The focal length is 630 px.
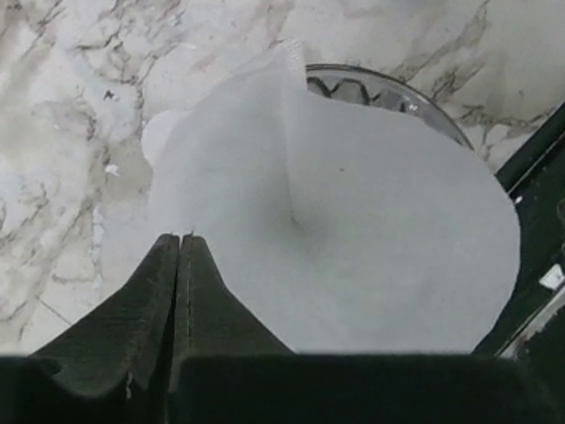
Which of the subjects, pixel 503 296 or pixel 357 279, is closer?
pixel 503 296

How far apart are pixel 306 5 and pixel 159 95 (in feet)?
0.36

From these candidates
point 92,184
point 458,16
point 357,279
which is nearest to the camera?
point 357,279

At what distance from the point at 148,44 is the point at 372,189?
0.746 feet

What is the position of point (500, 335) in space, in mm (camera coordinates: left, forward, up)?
(-139, 427, -79)

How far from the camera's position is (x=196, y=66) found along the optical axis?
0.39 meters

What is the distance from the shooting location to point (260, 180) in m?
0.22

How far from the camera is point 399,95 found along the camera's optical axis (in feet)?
0.67

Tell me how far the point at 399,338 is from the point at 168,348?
0.441 feet

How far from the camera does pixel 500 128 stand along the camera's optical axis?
419 mm

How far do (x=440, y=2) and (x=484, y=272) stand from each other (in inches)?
10.50

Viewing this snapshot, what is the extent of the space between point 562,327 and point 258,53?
264 mm

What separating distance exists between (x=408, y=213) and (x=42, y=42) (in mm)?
275

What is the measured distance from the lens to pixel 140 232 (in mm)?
391

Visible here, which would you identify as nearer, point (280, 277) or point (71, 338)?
point (71, 338)

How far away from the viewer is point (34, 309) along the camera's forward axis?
385mm

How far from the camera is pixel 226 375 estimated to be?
3.4 cm

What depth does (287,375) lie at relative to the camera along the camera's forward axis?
0.03 m

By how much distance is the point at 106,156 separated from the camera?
1.265ft

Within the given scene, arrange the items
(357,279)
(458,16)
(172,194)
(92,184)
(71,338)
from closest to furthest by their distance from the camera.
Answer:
1. (71,338)
2. (172,194)
3. (357,279)
4. (92,184)
5. (458,16)

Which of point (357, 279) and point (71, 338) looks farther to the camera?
point (357, 279)

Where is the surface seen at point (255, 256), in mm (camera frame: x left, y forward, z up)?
(10, 229, -16)

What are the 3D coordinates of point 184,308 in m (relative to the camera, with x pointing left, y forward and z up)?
(0.015, 0.098, -0.015)
